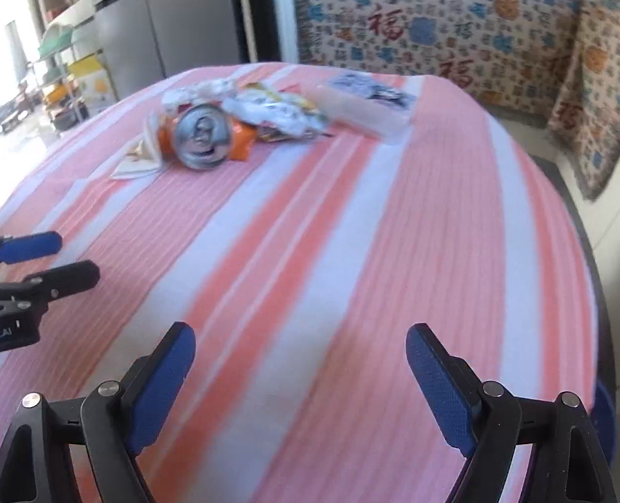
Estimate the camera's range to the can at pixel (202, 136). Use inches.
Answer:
8 in
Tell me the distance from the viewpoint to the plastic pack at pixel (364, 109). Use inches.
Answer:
9 in
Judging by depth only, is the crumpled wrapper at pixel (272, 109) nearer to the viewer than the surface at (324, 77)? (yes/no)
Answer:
yes
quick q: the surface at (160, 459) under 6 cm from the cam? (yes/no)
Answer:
no
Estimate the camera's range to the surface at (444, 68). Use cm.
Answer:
76 cm
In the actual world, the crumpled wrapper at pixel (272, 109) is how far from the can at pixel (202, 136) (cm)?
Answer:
6 cm
